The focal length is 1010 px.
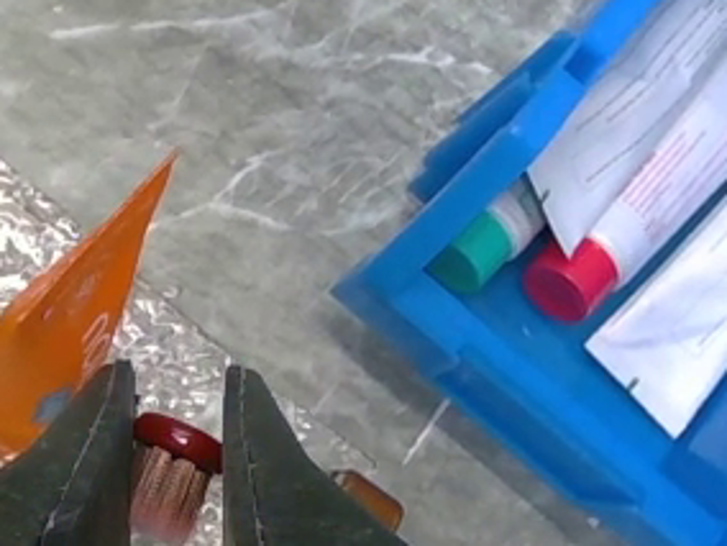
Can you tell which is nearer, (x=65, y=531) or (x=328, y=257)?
(x=65, y=531)

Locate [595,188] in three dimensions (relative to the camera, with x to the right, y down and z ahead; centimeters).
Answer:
(7.9, -2.9, 36.4)

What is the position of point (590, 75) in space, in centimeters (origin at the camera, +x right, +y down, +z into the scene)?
(6.0, -5.3, 28.4)

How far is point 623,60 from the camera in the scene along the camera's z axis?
37.6 cm

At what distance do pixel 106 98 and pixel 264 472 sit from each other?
27.7cm

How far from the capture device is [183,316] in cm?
34.4

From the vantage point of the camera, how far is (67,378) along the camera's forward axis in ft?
0.693

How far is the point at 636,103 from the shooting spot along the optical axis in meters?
0.367

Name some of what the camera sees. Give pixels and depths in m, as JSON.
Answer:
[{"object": "orange toothpaste", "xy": [65, 331], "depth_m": 0.195}, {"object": "dark red toothbrush", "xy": [175, 442], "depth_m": 0.132}, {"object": "blue bin", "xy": [541, 429], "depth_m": 0.327}]

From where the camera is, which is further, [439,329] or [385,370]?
[385,370]

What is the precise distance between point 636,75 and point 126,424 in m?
0.292

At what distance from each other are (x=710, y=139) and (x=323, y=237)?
0.502 feet

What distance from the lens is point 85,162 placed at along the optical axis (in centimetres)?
34.5

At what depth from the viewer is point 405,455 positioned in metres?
0.361

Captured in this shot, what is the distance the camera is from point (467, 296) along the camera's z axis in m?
0.376

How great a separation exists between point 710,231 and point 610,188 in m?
0.055

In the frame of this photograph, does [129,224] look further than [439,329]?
No

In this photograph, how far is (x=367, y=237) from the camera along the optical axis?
0.374 meters
